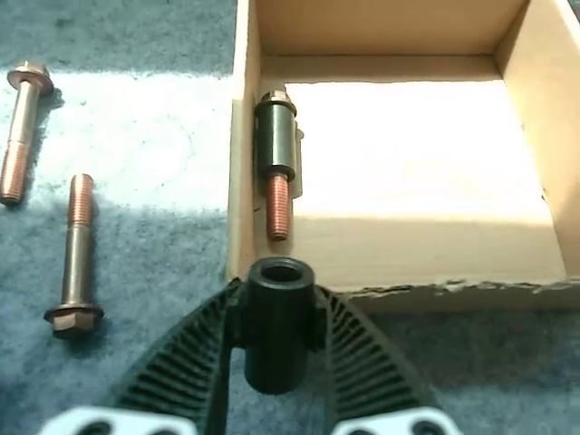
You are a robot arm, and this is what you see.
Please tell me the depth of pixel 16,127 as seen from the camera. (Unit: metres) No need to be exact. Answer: Roughly 0.19 m from the viewpoint.
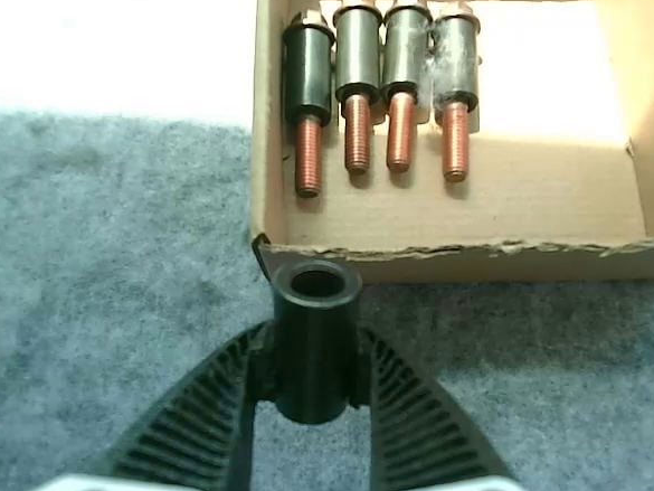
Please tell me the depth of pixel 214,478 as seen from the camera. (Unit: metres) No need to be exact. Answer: Roughly 0.08 m from the viewpoint.
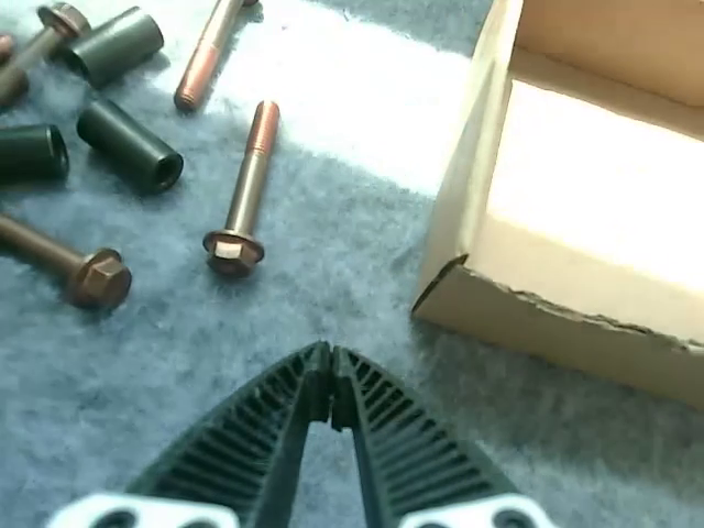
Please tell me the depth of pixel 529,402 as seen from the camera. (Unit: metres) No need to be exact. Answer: Roughly 0.17 m from the viewpoint.
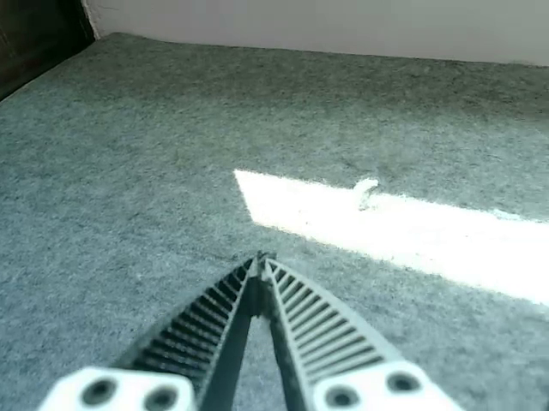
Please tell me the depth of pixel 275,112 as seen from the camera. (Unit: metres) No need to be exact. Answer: Roughly 0.35 m from the viewpoint.
